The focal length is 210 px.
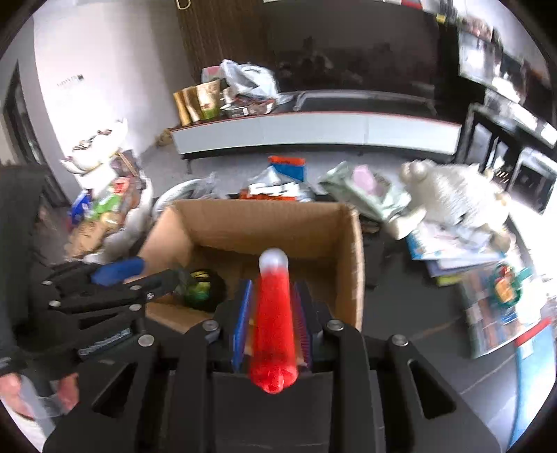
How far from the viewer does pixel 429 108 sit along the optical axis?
101.3 centimetres

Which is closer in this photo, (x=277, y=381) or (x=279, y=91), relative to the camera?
(x=277, y=381)

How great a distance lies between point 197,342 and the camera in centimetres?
6.6

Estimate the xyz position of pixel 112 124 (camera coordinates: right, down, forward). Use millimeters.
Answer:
(-383, -245, 358)

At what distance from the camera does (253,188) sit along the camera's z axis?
0.354m

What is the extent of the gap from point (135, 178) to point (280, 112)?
992mm

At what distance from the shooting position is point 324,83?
117.0 centimetres

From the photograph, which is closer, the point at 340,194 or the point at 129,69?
the point at 340,194

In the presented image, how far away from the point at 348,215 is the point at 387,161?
55.08 inches

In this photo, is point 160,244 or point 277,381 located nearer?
point 277,381

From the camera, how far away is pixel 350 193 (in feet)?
1.062

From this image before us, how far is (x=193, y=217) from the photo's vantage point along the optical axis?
0.273 m

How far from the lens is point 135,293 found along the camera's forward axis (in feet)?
0.376

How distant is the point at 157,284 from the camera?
14.0 cm

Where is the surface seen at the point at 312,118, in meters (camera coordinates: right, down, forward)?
(0.230, -0.623, 1.107)

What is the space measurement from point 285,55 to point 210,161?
1.032 m

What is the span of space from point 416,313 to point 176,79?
3721 millimetres

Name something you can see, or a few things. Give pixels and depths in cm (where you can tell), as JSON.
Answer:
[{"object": "white cap", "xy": [273, 261]}, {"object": "plush toy", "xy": [455, 198], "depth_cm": 26.8}]
